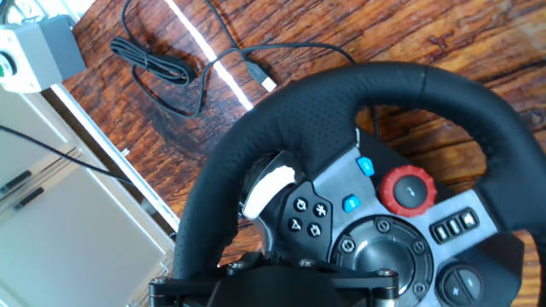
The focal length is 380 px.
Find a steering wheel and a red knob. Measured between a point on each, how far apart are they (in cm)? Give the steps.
Steering wheel: at (300, 123), depth ≈ 25.0 cm
Red knob: at (408, 192), depth ≈ 25.2 cm
Difference in the image plane ≈ 8.3 cm
Depth difference = 25.2 − 25.0 = 0.2 cm
Distance = √(difference in the image plane² + depth difference²) = √(8.3² + 0.2²) = 8.3 cm
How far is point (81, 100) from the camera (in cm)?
55.3
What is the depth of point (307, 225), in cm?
25.8
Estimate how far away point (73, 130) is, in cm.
204.1
